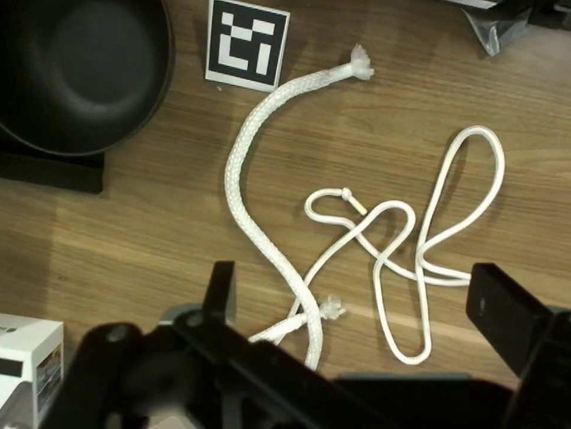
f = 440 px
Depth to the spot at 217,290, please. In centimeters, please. approx. 13.1 cm
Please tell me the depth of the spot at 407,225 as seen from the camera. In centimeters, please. approx. 40.2 cm
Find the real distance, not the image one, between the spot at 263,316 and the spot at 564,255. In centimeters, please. approx. 29.6 cm
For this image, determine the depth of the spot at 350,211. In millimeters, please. approx. 421 mm
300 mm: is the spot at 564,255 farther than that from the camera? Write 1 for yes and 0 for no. 1
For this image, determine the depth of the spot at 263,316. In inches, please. approx. 18.0 in
